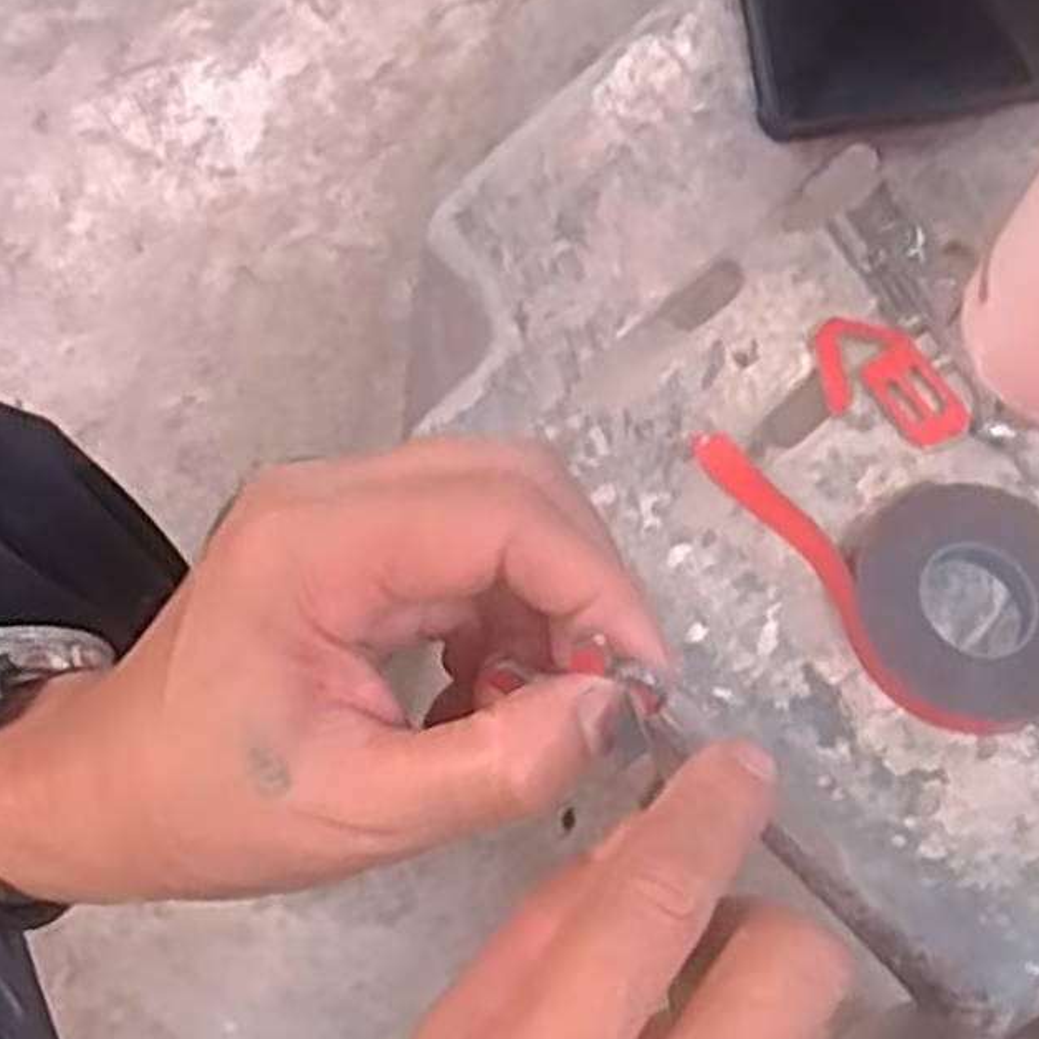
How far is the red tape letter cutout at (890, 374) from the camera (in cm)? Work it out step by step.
Opposite edges: (811, 352), (968, 411)
Real span ≈ 5.9 cm
Span in the image = sqrt((968 - 811)^2 + (411 - 352)^2) = 168 px
Focal length ≈ 1300 px
Distance from the camera = focal length * real span / span in the image = 1300 * 5.9 / 168 = 45.7 cm
